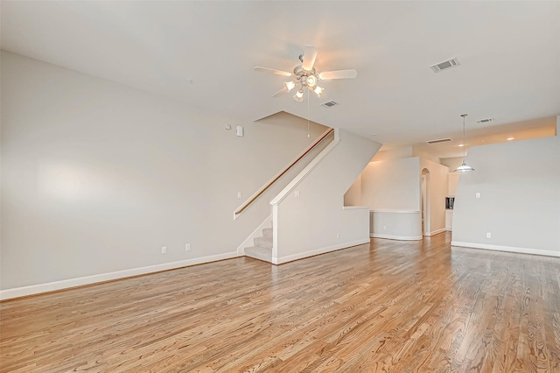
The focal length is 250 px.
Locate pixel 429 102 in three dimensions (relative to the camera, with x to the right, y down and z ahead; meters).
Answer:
(2.78, -1.56, 4.67)

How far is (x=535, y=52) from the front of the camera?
3047 millimetres

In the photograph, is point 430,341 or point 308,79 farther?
point 308,79

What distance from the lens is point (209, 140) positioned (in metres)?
5.15

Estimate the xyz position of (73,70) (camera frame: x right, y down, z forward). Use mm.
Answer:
(-3002, -1682, 3631)

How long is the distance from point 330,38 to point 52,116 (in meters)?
3.84

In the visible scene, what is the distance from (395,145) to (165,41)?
25.0 feet

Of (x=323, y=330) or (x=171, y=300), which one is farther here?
(x=171, y=300)

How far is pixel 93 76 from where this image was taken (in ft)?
12.5

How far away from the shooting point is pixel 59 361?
79.6 inches

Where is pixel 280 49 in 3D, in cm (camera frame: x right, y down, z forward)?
(1, -164, 300)

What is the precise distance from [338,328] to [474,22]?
11.0 ft

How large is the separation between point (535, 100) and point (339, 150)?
3.69 m

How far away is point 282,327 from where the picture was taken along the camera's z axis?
2512mm

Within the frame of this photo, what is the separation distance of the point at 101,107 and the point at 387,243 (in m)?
7.32

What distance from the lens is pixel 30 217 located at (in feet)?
10.8

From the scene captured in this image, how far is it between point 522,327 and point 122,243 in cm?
525

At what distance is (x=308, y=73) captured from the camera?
3109mm

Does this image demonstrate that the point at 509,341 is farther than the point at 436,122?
No

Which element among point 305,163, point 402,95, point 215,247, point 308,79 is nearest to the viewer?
point 308,79

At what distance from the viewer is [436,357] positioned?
6.70 ft

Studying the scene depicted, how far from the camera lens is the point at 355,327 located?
252 centimetres

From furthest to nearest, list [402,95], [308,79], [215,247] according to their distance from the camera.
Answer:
[215,247], [402,95], [308,79]
